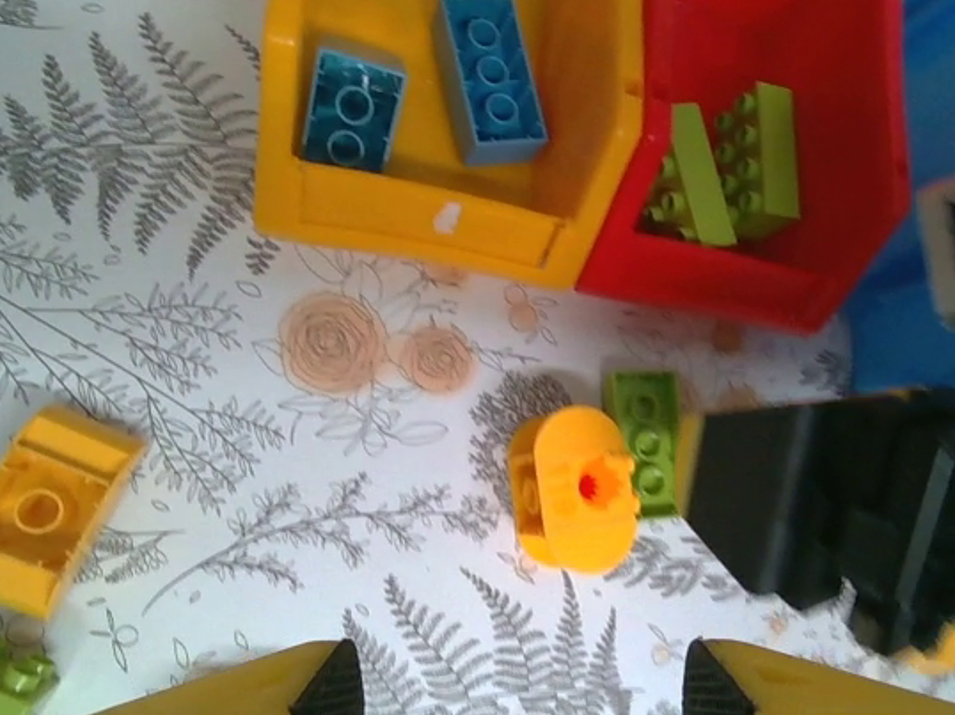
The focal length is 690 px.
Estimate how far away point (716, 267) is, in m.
0.28
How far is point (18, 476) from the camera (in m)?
0.21
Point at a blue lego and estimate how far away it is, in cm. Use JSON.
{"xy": [481, 59], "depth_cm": 27.7}
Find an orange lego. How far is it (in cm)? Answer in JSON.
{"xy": [16, 550], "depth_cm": 20.5}
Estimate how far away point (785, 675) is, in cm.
7.7
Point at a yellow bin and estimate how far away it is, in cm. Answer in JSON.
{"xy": [522, 222], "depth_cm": 25.1}
